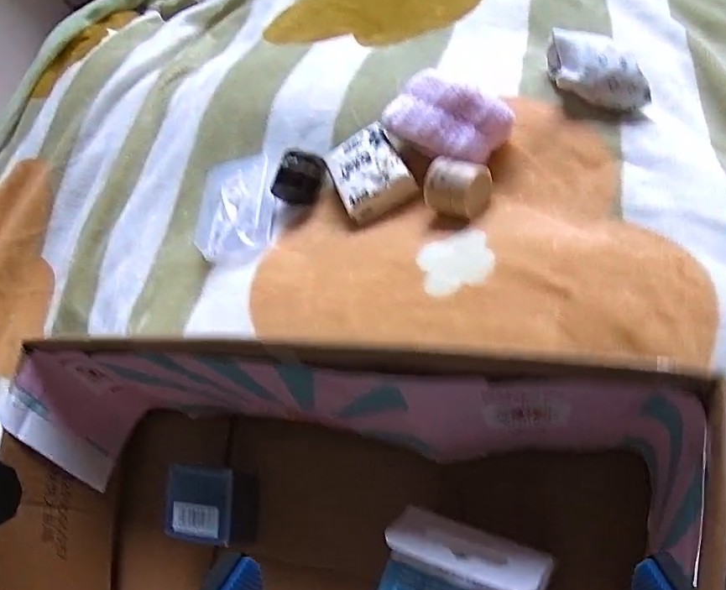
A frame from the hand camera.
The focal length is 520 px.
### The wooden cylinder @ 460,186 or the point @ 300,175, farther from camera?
the point @ 300,175

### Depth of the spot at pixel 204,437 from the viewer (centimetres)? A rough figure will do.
roughly 27 cm

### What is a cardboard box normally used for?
It is normally used for storing or shipping things.

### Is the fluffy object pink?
Yes, the fluffy object is pink.

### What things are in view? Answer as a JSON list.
["striped blanket", "cardboard box", "small dark blue box", "white and blue box", "clear plastic item", "small black object", "black and white patterned box", "tan cylinder", "fluffy pink object", "white patterned packet"]

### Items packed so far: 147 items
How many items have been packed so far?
So far, 147 items have been packed.

